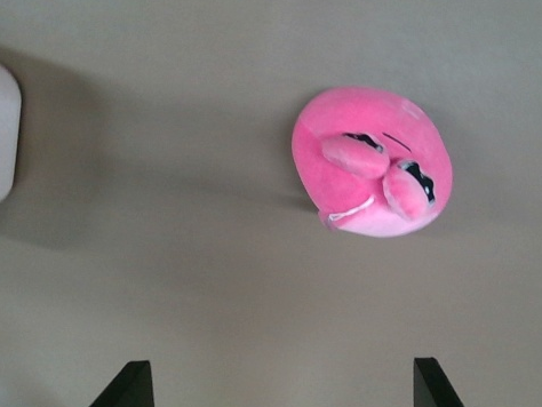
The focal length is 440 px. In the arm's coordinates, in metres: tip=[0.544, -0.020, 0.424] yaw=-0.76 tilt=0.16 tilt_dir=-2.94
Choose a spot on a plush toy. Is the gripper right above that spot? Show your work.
Plush toy: pixel (372, 158)
Going straight down, the gripper lands at: (326, 191)
Gap right in the picture ~ 0.043 m
Gap up in the picture ~ 0.043 m
Picture right, in the arm's axes = (cos(yaw), sin(yaw)) = (cos(-0.76), sin(-0.76)) = (0.725, -0.689)
Picture up, in the arm's axes = (-sin(yaw), cos(yaw)) = (0.689, 0.725)
Move = gap right * picture right + gap up * picture up = 0.043 * (0.725, -0.689) + 0.043 * (0.689, 0.725) = (0.061, 0.002) m
Goal = tip + move = (0.544, -0.020) + (0.061, 0.002) = (0.605, -0.018) m
Distance to move = sqrt(0.061**2 + 0.002**2) = 0.061 m
Lined up (within 0.02 m)? 0.061 >= 0.02, so no
